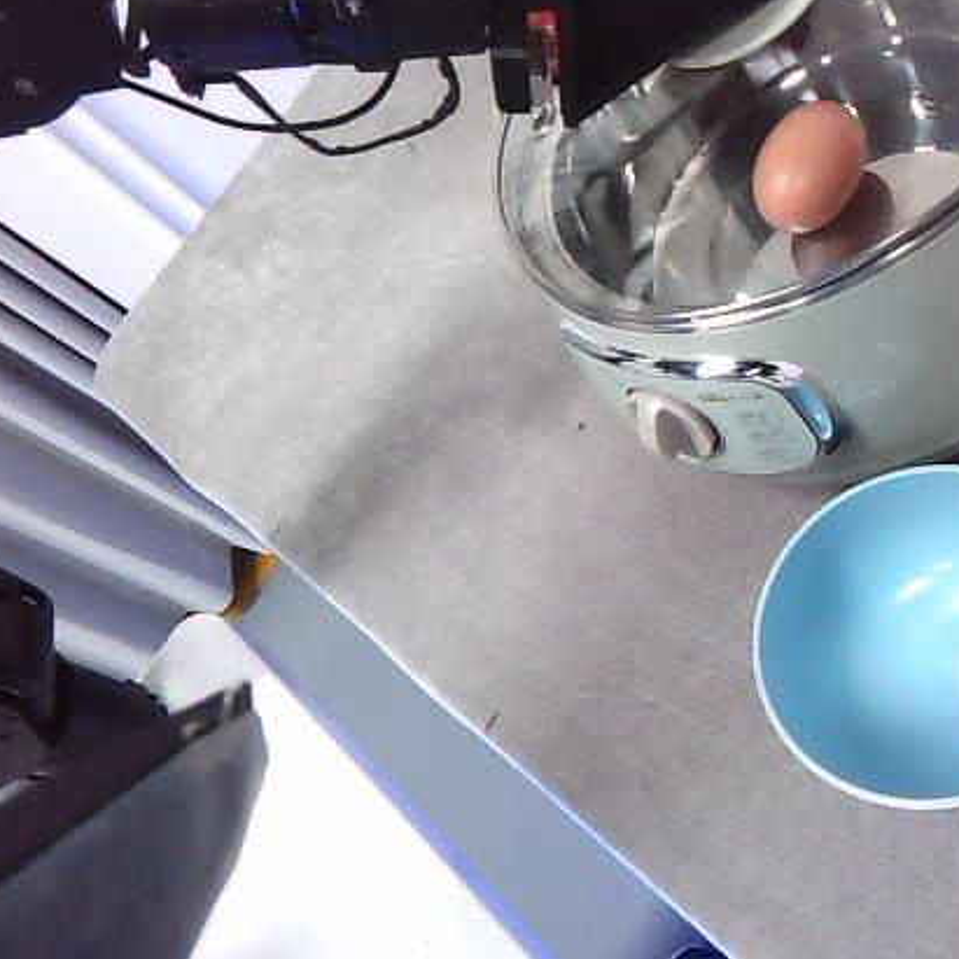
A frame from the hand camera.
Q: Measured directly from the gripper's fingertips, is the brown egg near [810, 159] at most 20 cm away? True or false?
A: False.
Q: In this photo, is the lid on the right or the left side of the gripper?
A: Right.
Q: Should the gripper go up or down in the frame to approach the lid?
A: Up.
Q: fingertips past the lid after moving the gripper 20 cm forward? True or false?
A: False.
